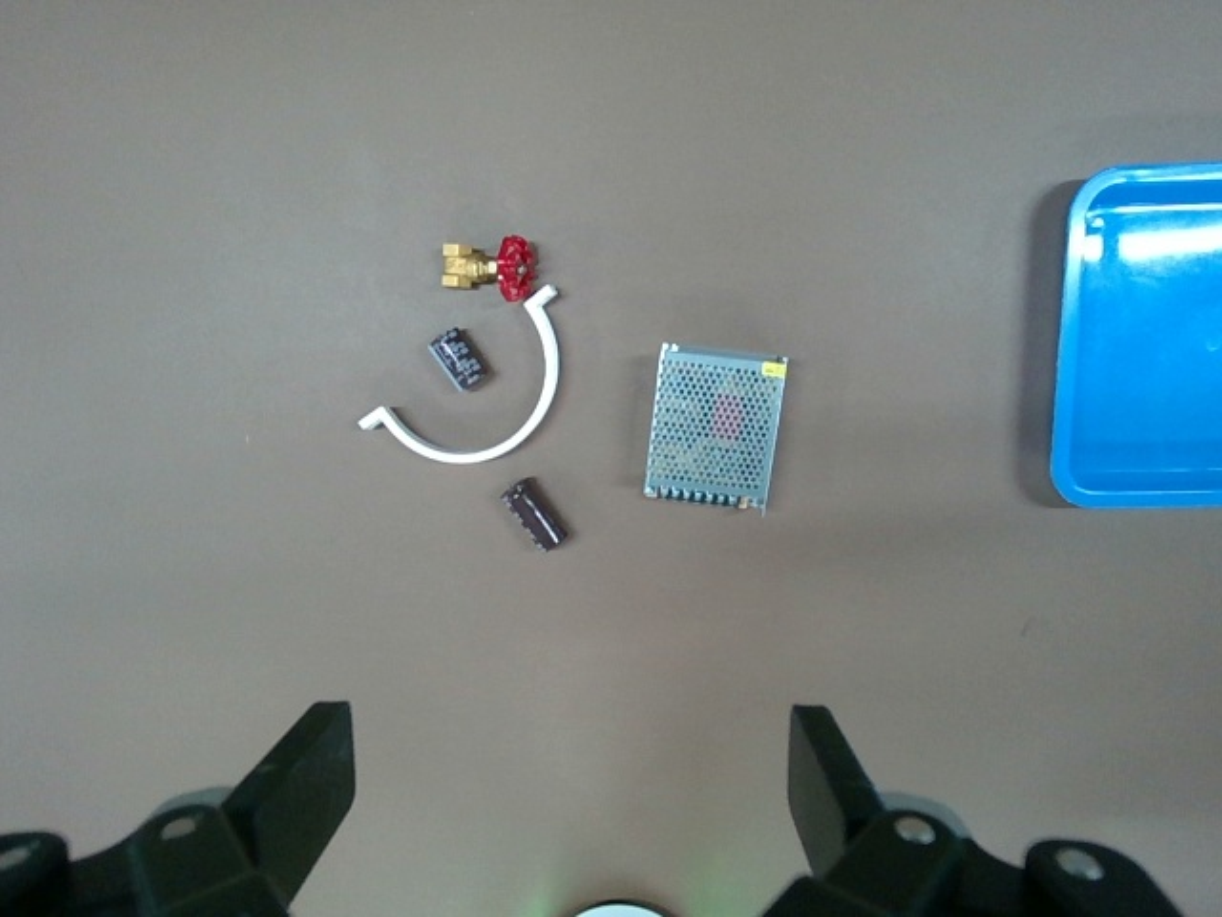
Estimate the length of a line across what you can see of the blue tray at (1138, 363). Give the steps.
Physical size: about 26.3 cm
Opposite edges: (1136, 167), (1136, 507)
Apparent size = 507 - 167 = 340 px
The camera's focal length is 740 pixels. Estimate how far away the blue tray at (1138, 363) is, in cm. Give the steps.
Depth = focal length * physical size / apparent size = 740 * 26.3 / 340 = 57.2 cm
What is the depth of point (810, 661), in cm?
66.0
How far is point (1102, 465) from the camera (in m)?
0.616
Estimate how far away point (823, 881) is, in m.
0.088
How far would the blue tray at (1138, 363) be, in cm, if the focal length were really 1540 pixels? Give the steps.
Depth = focal length * physical size / apparent size = 1540 * 26.3 / 340 = 119.1 cm
